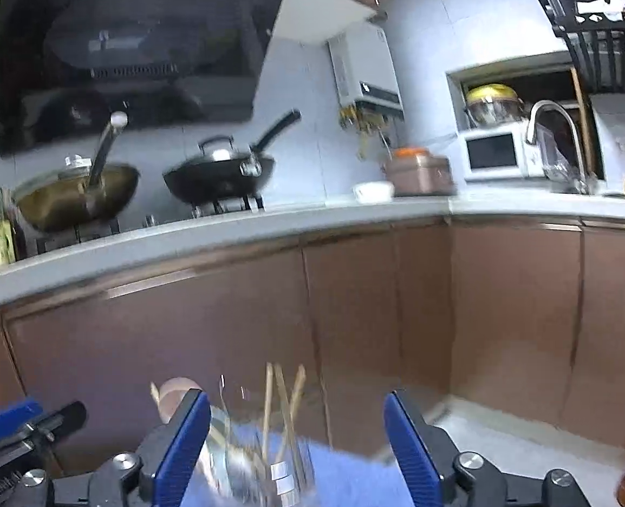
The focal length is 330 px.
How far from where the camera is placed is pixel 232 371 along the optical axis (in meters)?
0.568

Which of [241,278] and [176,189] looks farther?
[176,189]

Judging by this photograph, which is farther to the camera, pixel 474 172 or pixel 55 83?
pixel 474 172

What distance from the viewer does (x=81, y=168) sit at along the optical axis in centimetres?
53.4

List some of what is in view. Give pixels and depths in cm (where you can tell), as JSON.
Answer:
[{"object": "spoon", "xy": [173, 394]}, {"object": "brown cabinets", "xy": [249, 334], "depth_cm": 59.2}, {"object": "chopsticks", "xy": [287, 406]}]

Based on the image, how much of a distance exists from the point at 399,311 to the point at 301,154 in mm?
811

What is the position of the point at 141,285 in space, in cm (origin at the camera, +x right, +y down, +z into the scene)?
(-26.7, 4.3, 47.2)

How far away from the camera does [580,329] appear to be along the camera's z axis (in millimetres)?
703

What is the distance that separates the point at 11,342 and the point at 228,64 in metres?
0.991

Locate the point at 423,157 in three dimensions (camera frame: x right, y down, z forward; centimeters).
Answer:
(48.6, -43.7, 137.4)

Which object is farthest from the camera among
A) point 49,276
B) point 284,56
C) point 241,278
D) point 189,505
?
point 284,56

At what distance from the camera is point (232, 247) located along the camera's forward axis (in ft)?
1.876

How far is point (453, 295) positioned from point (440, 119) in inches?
37.74

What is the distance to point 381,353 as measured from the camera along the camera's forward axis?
2.721 ft

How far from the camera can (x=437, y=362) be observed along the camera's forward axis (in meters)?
1.024

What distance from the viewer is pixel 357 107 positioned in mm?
1443

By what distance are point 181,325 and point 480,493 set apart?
52.4 cm

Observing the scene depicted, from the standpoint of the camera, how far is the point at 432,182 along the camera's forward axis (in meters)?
1.377
